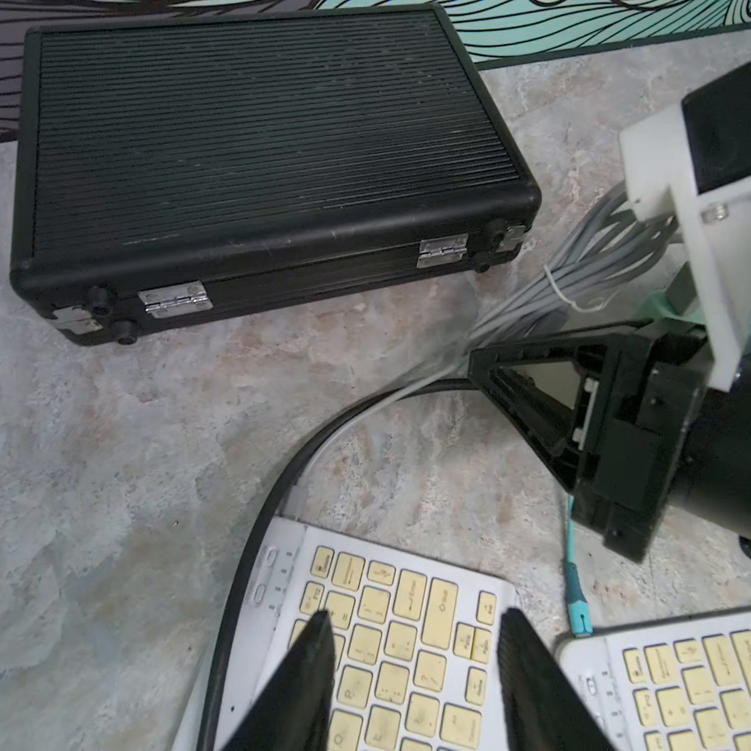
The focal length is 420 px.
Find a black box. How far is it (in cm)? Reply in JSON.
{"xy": [259, 163], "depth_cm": 25.3}
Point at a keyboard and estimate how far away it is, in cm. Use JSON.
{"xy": [714, 681], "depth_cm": 22.0}
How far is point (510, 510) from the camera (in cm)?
24.9
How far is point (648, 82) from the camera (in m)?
0.437
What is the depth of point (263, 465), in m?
0.246
